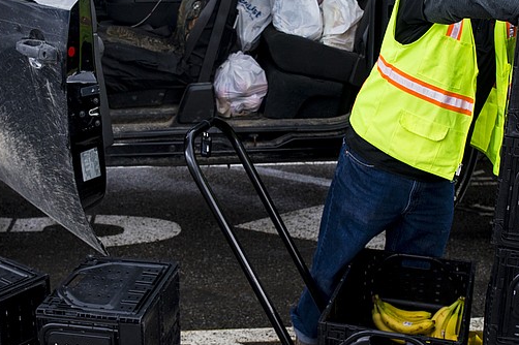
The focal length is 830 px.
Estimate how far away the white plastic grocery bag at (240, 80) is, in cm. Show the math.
Edges: (240, 51), (240, 115)
Actual span ≈ 33.1 cm
Span in the image = 115 - 51 = 64 px
Depth = focal length × actual span / span in the image = 830 × 33.1 / 64 = 429.3 cm
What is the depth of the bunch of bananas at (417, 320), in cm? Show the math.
Edges: (371, 317), (462, 318)
Actual span ≈ 30.1 cm
Span in the image = √((462 - 371)² + (318 - 317)²) = 91 px
Depth = focal length × actual span / span in the image = 830 × 30.1 / 91 = 274.5 cm
